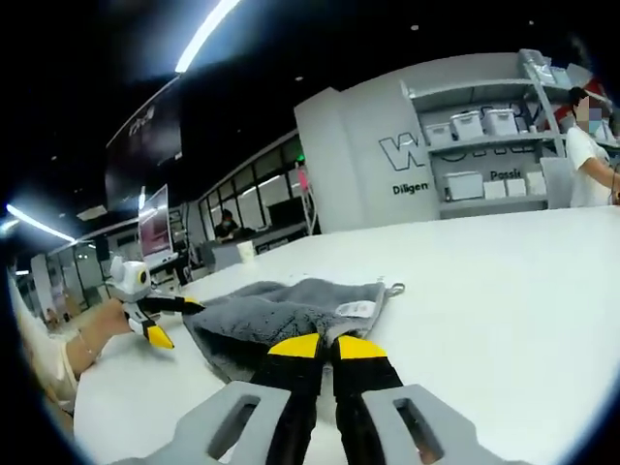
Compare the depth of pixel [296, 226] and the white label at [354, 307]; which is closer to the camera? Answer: The white label at [354, 307].
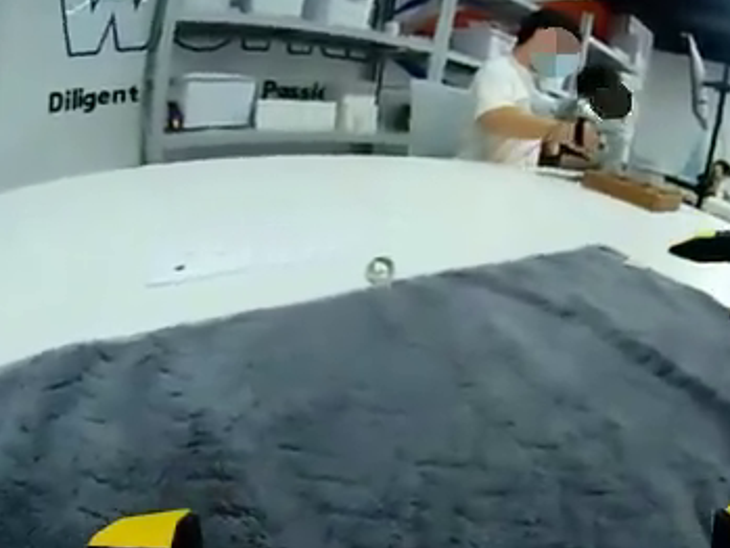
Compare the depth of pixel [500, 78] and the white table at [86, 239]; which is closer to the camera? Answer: The white table at [86, 239].
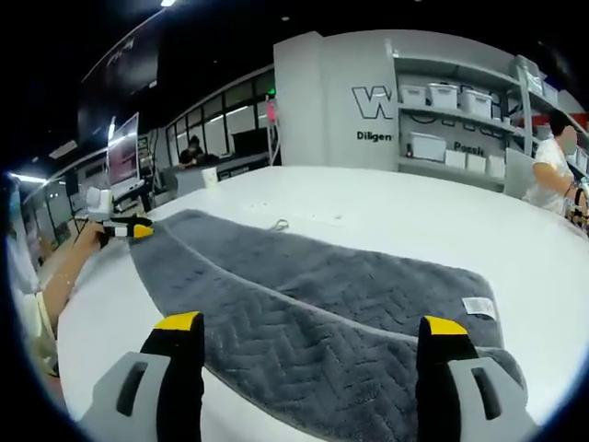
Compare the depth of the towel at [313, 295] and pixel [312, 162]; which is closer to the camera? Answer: The towel at [313, 295].
